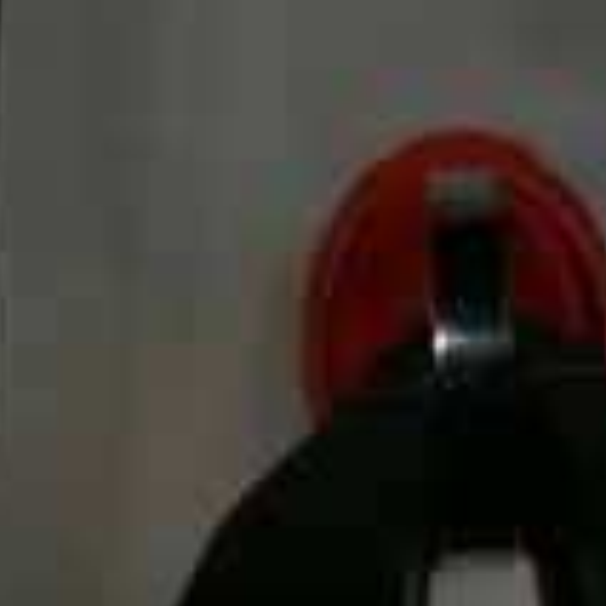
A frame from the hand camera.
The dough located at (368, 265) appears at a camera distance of 19.7 cm.
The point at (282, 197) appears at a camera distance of 21.3 cm.
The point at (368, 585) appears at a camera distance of 7.7 cm.
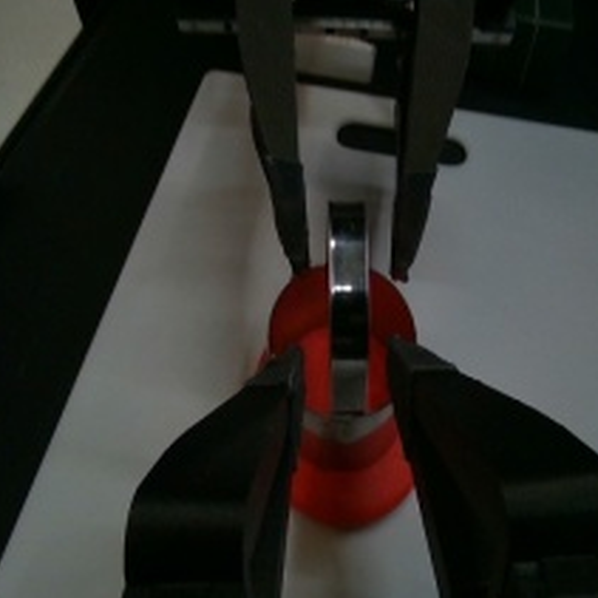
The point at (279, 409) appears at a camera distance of 10.1 cm.
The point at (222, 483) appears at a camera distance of 7.6 cm.
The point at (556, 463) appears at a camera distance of 7.2 cm.
